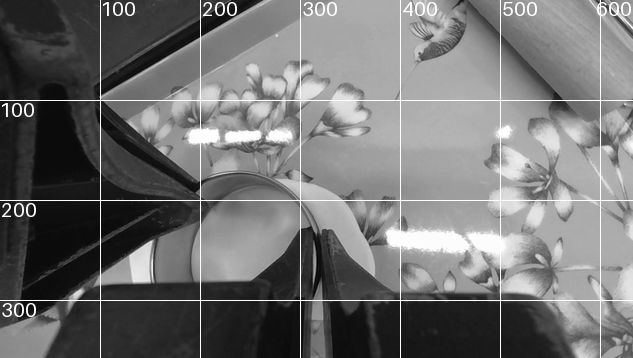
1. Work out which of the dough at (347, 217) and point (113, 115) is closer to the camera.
point (113, 115)
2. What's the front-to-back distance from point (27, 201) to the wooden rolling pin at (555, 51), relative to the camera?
89 mm
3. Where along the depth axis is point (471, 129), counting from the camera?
181 mm
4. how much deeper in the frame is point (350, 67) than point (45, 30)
145 mm
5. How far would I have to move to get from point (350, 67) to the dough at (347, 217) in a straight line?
89 mm
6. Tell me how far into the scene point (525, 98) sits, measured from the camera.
179 mm
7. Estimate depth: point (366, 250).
173 mm
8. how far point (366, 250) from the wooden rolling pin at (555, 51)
133 mm
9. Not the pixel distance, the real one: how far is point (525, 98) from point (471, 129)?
35 mm
